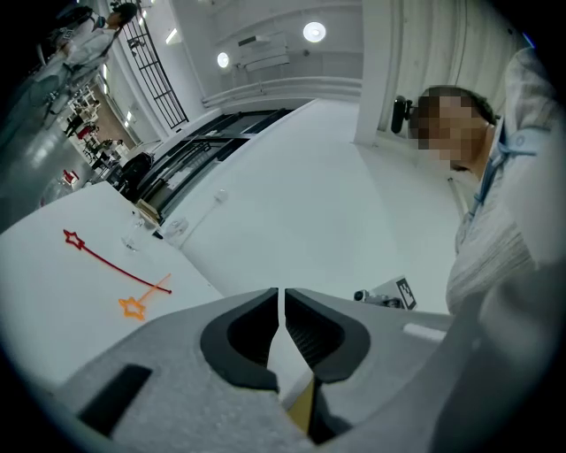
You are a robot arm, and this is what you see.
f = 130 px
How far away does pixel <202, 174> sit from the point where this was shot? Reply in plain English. Measured from the camera, pixel <202, 174> is 1.93 metres away.
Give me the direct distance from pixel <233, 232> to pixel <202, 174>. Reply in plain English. The direct distance between pixel <233, 232> and pixel <202, 174> works out to 1.74 metres.
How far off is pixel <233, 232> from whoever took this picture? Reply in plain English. Along the camera's viewing axis, pixel <233, 232> is 0.82 metres out.
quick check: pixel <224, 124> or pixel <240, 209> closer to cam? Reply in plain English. Between pixel <224, 124> and pixel <240, 209>, the one more in the foreground is pixel <240, 209>.
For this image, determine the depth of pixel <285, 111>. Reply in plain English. Pixel <285, 111> sits 2.92 metres from the camera.
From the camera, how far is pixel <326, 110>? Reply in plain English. The camera is separated from pixel <326, 110> by 1.85 metres.
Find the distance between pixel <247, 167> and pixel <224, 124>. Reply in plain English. The segment joining pixel <247, 167> and pixel <224, 124> has a length of 3.55 metres.
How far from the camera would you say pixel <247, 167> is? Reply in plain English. In this image, the depth of pixel <247, 167> is roughly 1.17 metres.
